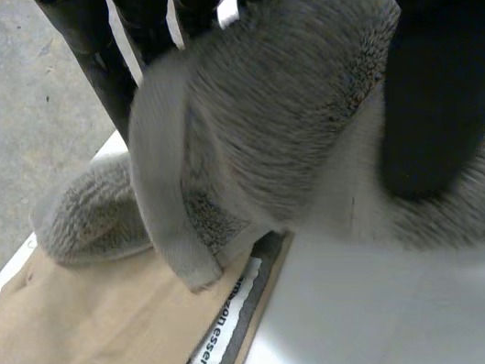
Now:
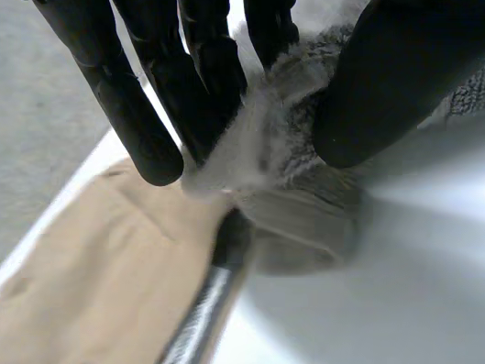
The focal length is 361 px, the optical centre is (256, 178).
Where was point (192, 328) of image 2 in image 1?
[223, 326]
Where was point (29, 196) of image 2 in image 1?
[35, 194]
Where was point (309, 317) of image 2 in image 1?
[373, 311]
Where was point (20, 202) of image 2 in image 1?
[26, 199]
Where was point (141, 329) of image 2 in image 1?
[161, 328]
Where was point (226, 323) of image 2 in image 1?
[265, 320]
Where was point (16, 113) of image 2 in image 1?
[23, 106]
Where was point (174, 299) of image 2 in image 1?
[200, 293]
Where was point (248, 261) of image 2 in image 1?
[289, 248]
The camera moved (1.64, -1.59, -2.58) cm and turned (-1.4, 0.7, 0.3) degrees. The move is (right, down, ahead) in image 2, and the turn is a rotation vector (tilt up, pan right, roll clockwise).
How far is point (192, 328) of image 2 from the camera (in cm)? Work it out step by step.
In image 1: (223, 326)
Lens distortion: small
Corrected for the turn = (223, 326) rotated by (1.4, -0.7, -0.3) degrees = (220, 316)
Parallax in x = 220 − 192 = 28 px
Pixels from centre = 220 − 256 = -36 px
Depth = (focal length × move right − pixels from centre × move ahead) / parallax = (361 × 1.64 − (-36) × (-2.58)) / 28 = (592.04 − 92.88) / 28 = 499.16 / 28 = 17.8 cm
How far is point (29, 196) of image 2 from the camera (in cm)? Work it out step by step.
In image 1: (35, 194)
Lens distortion: small
Corrected for the turn = (35, 194) rotated by (1.4, -0.7, -0.3) degrees = (29, 186)
Parallax in y = 186 − 196 = -10 px
Pixels from centre = 186 − 178 = 8 px
Depth = (focal length × move down − pixels from centre × move ahead) / parallax = (361 × (-1.59) − 8 × (-2.58)) / (-10) = (-573.99 − (-20.64)) / (-10) = -553.35 / (-10) = 55.3 cm
